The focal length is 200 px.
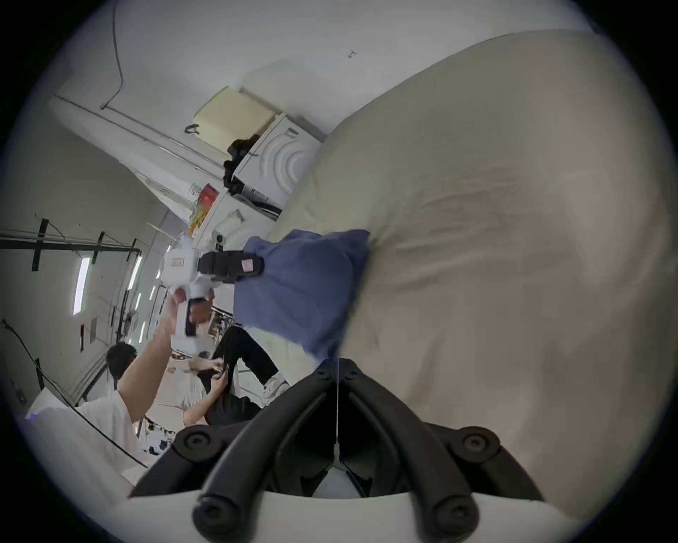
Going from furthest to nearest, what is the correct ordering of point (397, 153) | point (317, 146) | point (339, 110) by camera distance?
point (317, 146) → point (339, 110) → point (397, 153)

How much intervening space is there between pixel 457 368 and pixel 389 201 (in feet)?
0.749

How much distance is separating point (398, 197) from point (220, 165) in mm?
1971

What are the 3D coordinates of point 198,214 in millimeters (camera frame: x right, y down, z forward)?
(-878, -356, 1019)

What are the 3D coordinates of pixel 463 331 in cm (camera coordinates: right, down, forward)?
(9.3, 4.4, 12.8)

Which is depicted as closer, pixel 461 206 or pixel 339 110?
pixel 461 206

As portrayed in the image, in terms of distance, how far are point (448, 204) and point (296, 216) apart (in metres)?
0.537

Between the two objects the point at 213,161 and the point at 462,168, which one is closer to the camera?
the point at 462,168

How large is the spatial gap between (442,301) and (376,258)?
0.105 metres

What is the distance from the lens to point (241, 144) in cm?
91.5

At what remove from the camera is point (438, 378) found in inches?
5.02

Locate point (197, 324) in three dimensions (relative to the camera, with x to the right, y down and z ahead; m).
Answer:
(-0.217, 0.080, 0.252)

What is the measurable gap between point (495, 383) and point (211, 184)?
2125 mm

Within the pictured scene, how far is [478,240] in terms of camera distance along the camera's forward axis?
0.477 feet

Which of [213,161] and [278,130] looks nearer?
[278,130]

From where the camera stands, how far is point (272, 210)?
109.2 centimetres

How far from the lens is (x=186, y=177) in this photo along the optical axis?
4.504ft

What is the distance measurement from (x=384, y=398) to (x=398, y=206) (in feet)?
0.775

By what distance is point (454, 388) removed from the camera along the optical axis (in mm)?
113

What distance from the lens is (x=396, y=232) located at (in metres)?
0.232

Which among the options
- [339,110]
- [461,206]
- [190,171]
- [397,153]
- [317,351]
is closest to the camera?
[461,206]

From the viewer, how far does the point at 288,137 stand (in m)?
1.044

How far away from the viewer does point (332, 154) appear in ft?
2.299
